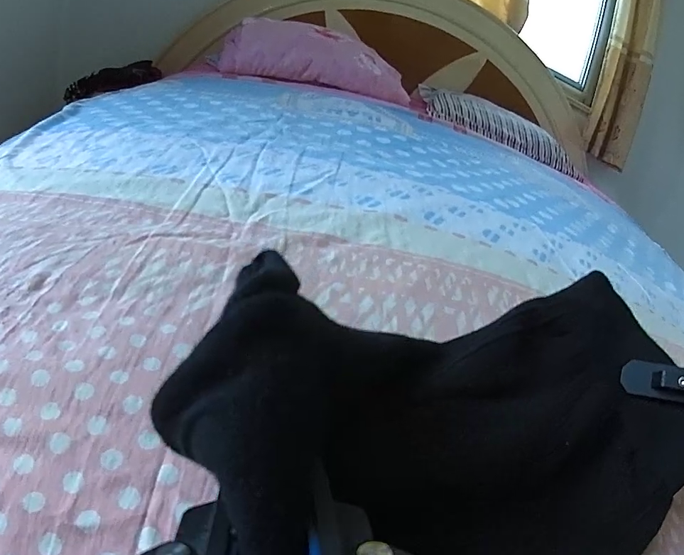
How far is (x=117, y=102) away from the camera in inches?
28.73

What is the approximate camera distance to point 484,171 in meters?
0.85

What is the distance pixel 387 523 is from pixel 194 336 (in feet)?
0.48

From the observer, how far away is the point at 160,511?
0.14 meters

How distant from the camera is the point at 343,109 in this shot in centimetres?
100.4

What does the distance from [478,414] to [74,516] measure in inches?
6.63

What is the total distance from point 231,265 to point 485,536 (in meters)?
0.23

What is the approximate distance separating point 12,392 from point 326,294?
0.669 feet

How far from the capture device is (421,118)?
1240 mm

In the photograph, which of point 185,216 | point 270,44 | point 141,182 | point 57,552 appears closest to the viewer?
point 57,552

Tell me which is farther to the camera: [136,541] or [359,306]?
[359,306]

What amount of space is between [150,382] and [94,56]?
196.1cm

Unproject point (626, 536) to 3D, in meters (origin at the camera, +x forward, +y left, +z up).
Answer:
(0.144, -0.139, -0.107)

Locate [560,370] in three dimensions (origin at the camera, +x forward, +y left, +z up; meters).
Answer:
(0.199, -0.112, -0.041)

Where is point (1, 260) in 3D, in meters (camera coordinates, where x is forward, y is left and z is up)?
(0.236, 0.232, 0.024)

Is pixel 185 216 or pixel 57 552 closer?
pixel 57 552

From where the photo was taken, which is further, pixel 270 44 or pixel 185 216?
pixel 270 44

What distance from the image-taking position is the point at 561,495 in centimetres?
15.7

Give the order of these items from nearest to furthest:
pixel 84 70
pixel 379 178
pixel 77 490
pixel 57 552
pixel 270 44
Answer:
pixel 57 552 < pixel 77 490 < pixel 379 178 < pixel 270 44 < pixel 84 70

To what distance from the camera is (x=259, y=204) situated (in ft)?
1.30

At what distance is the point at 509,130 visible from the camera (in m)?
1.45

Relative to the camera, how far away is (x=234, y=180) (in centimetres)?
43.7

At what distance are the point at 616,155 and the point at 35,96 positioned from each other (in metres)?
2.52
